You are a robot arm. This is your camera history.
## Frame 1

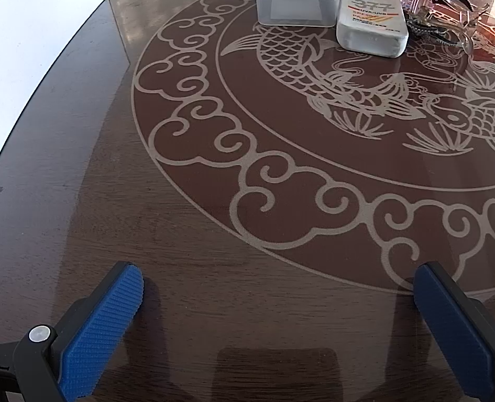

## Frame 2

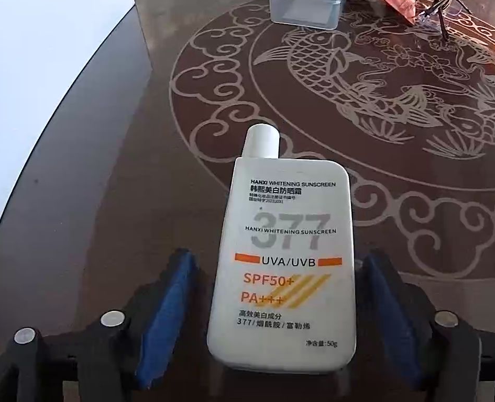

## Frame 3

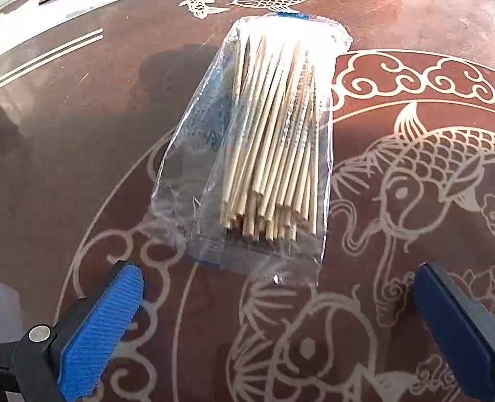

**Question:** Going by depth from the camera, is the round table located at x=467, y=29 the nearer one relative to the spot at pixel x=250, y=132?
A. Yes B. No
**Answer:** B

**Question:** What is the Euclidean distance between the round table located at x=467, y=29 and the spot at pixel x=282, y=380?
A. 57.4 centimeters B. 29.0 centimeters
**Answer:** B

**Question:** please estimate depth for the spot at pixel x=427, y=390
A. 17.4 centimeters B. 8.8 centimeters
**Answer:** B

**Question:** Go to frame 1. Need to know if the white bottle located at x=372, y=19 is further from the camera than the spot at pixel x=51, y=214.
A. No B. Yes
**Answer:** B

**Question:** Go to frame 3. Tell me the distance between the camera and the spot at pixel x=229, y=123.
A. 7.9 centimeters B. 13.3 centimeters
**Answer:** B

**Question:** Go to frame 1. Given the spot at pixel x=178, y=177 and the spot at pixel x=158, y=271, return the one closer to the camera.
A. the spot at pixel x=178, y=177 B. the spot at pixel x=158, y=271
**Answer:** B

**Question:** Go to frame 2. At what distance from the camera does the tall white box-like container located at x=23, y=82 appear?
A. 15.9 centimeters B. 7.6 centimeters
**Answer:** A

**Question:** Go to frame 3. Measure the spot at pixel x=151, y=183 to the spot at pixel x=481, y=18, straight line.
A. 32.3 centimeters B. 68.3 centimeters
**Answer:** A

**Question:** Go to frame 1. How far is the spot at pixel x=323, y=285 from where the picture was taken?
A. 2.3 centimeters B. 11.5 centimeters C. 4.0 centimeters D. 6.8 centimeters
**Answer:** B

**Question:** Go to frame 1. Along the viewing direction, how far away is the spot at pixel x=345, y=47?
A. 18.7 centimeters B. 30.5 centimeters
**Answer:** A

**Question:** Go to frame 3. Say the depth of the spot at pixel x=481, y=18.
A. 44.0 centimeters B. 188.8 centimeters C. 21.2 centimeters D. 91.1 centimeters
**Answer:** C

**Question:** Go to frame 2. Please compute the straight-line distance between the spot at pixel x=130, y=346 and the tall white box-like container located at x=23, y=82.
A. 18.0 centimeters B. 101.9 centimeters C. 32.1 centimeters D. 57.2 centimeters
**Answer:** A

